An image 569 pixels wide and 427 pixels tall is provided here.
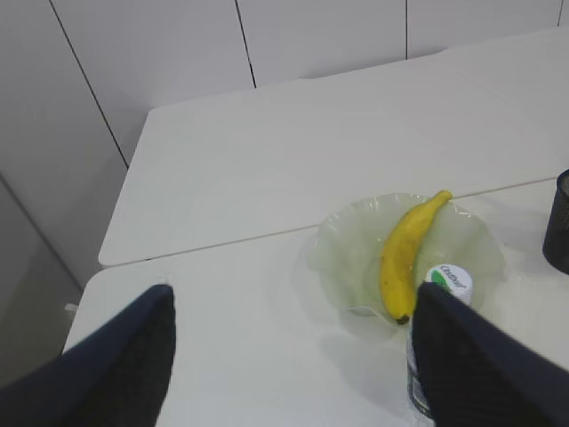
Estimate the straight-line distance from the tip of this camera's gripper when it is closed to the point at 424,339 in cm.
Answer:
3.4

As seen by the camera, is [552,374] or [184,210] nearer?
[552,374]

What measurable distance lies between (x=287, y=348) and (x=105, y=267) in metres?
0.333

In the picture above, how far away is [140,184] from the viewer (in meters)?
0.853

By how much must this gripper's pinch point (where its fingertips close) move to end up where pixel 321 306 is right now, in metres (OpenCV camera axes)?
(0.042, 0.099, 0.417)

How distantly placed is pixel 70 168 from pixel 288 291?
36.60 inches

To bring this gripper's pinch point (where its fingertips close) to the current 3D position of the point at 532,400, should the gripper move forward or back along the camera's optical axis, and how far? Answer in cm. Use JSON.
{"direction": "back", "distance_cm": 5.4}

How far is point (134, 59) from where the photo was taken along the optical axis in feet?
3.528

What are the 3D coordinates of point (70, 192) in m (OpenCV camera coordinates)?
(-0.626, -0.021, 1.284)

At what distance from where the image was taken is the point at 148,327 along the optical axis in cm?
10.0

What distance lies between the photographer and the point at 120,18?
3.328ft

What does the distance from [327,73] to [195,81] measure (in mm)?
343

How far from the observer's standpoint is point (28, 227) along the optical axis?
1.308 metres

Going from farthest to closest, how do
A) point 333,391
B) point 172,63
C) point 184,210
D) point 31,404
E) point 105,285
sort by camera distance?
point 172,63 > point 184,210 > point 105,285 > point 333,391 > point 31,404

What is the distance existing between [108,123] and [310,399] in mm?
967

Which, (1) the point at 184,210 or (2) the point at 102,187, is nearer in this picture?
(1) the point at 184,210

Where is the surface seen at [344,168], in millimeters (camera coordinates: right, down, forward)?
(105, -56, 777)

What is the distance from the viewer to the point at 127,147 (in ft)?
3.995

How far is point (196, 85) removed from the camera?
1.130 metres

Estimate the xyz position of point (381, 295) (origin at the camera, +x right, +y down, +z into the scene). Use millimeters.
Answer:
(107, 106, 486)

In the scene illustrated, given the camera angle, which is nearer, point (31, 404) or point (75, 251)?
point (31, 404)

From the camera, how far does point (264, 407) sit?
0.448 meters

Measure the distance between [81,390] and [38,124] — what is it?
4.138 ft

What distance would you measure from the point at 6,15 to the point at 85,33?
167 mm

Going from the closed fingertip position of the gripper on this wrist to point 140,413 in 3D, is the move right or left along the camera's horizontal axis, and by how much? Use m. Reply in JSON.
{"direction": "left", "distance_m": 0.034}

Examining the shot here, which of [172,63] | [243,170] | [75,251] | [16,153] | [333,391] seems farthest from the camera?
[75,251]

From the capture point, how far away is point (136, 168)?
904 millimetres
